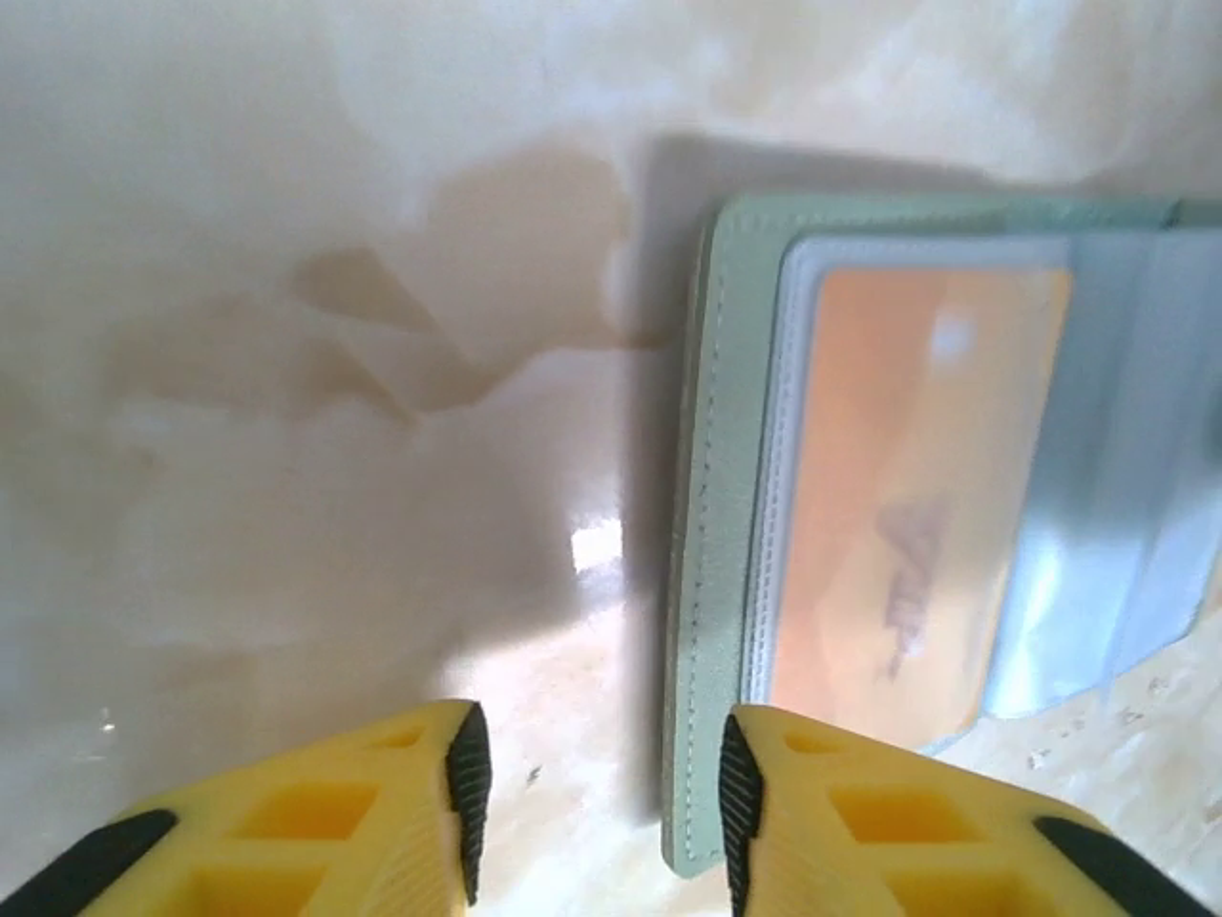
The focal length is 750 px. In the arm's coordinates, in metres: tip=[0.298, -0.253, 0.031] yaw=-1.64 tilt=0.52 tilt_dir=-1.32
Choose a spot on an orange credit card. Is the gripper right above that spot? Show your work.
Orange credit card: at (917, 497)
Going straight down, the gripper lands at: (549, 673)
Offset right in the picture ≈ 0.059 m
Offset up in the picture ≈ 0.021 m
Picture right, in the arm's axes = (cos(yaw), sin(yaw)) = (cos(-1.64), sin(-1.64)) = (-0.069, -0.998)
Picture up, in the arm's axes = (-sin(yaw), cos(yaw)) = (0.998, -0.069)
Move = offset right × picture right + offset up × picture up = 0.059 × (-0.069, -0.998) + 0.021 × (0.998, -0.069) = (0.017, -0.060) m
Target = tip + move = (0.298, -0.253) + (0.017, -0.060) = (0.315, -0.313) m
Length of the move = √(0.017² + (-0.060)²) = 0.062 m
Lined up (within 0.02 m)? 0.062 ≥ 0.02, so no
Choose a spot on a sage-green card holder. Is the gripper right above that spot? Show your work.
Sage-green card holder: at (711, 575)
Going straight down, the gripper lands at: (549, 673)
Offset right in the picture ≈ 0.021 m
Offset up in the picture ≈ 0.014 m
Picture right, in the arm's axes = (cos(yaw), sin(yaw)) = (cos(-1.64), sin(-1.64)) = (-0.069, -0.998)
Picture up, in the arm's axes = (-sin(yaw), cos(yaw)) = (0.998, -0.069)
Move = offset right × picture right + offset up × picture up = 0.021 × (-0.069, -0.998) + 0.014 × (0.998, -0.069) = (0.013, -0.022) m
Target = tip + move = (0.298, -0.253) + (0.013, -0.022) = (0.311, -0.275) m
Length of the move = √(0.013² + (-0.022)²) = 0.026 m
Lined up (within 0.02 m)? 0.026 ≥ 0.02, so no
